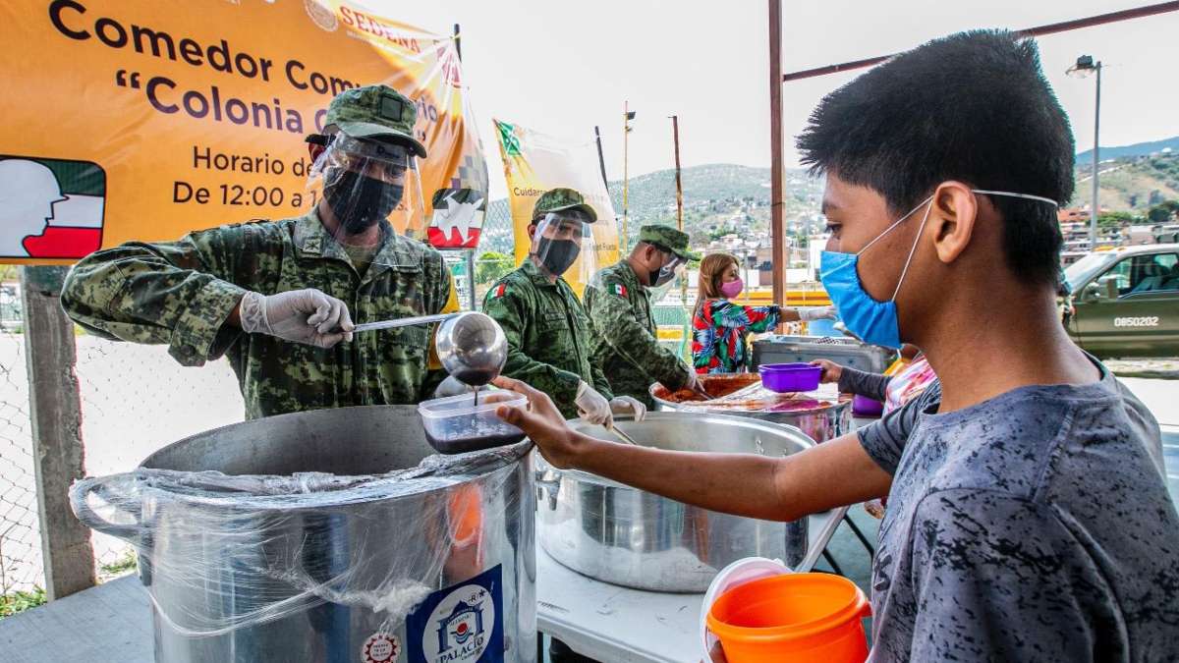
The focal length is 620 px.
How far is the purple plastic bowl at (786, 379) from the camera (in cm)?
250.8
